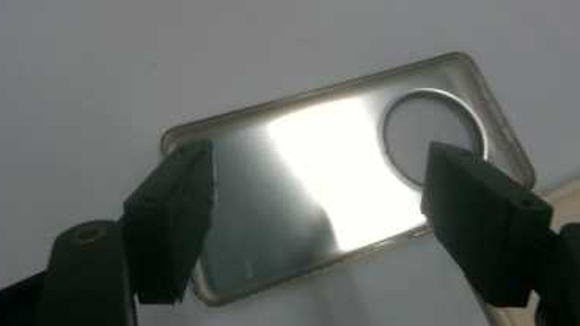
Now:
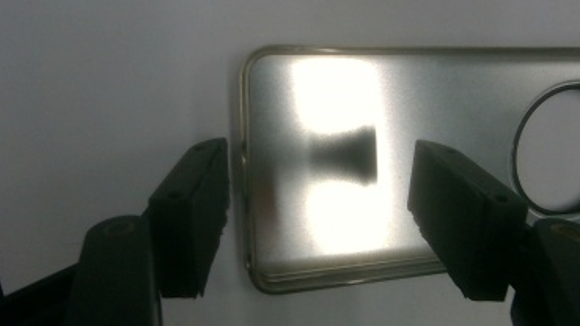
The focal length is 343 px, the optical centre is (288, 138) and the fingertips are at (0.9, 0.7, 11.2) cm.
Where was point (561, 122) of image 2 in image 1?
[417, 122]
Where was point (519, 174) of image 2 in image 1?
[401, 167]
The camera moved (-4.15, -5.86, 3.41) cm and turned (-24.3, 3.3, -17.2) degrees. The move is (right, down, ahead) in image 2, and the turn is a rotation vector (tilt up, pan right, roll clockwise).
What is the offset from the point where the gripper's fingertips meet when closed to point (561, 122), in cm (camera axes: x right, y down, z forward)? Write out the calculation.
Match in image 1: (417, 122)
Lens distortion: small
With the camera's turn undone = (417, 122) rotated by (24.3, -3.3, 17.2) degrees = (427, 10)
Shift in x = 427 − 561 = -134 px
Pixels from centre = 427 − 288 = 139 px
Depth = (focal length × move right − pixels from centre × move ahead) / shift = (343 × (-4.15) − 139 × 3.41) / (-134) = (-1423.45 − 473.99) / (-134) = -1897.44 / (-134) = 14.2 cm
Right of the camera ≈ 11.5 cm
Down from the camera ≈ -0.7 cm
Offset = (right, down, depth) − fingertips = (11.5, -0.7, 14.2) − (0.9, 0.7, 11.2) = (10.6, -1.4, 3.0) cm
Is that point where the fingertips would close? no
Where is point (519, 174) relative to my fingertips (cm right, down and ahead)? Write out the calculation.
Match in image 1: (401, 167)
Lens distortion: small
With the camera's turn undone = (401, 167) rotated by (24.3, -3.3, 17.2) degrees = (391, 51)
Shift in x = 391 − 519 = -128 px
Pixels from centre = 391 − 288 = 103 px
Depth = (focal length × move right − pixels from centre × move ahead) / shift = (343 × (-4.15) − 103 × 3.41) / (-128) = (-1423.45 − 351.23) / (-128) = -1774.68 / (-128) = 13.9 cm
Right of the camera = (x − centre x) × depth / focal length = (519 − 288) × 13.9 / 343 = 9.4 cm
Down from the camera = (y − centre y) × depth / focal length = (174 − 138) × 13.9 / 343 = 1.5 cm
Offset = (right, down, depth) − fingertips = (9.4, 1.5, 13.9) − (0.9, 0.7, 11.2) = (8.5, 0.8, 2.7) cm
Is that point where the fingertips would close? no
